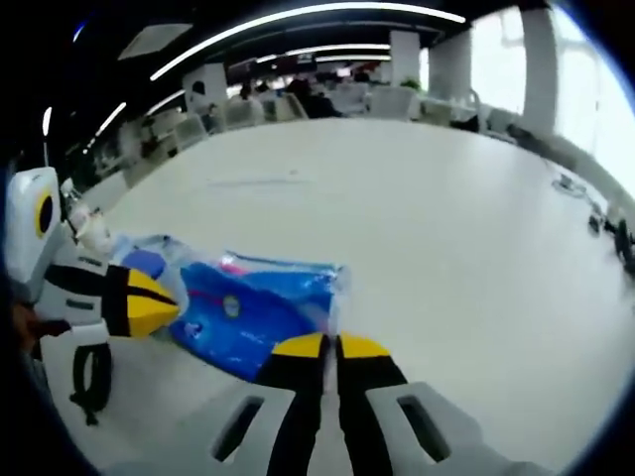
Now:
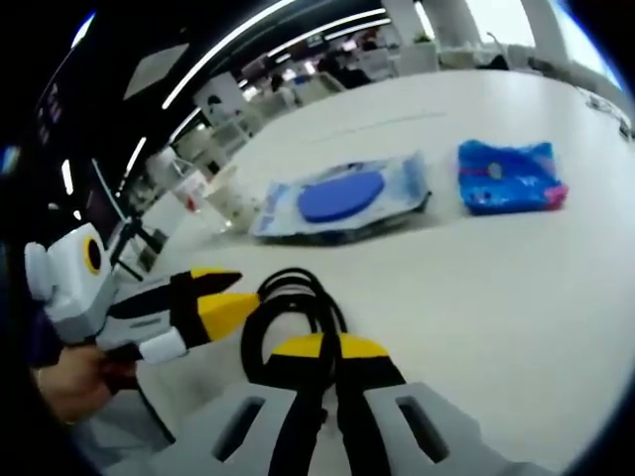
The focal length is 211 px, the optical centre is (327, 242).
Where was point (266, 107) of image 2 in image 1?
[229, 113]
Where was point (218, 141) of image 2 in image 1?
[180, 132]
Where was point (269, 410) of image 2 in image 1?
on the gripper
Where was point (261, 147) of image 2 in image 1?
[173, 168]
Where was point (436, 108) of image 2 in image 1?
[309, 172]
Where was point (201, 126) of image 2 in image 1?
[179, 109]
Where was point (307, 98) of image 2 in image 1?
[280, 114]
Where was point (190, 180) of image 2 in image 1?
[77, 212]
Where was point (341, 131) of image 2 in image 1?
[211, 181]
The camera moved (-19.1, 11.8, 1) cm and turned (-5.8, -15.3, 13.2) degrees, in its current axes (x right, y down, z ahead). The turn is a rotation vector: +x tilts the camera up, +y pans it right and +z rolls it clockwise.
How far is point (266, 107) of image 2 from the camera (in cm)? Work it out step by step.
In image 1: (229, 113)
Lens distortion: too large to triangulate
Depth by eye ≈ 229.3 cm
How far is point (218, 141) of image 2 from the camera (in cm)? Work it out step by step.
In image 1: (180, 132)
Lens distortion: too large to triangulate
Depth by eye ≈ 243.2 cm
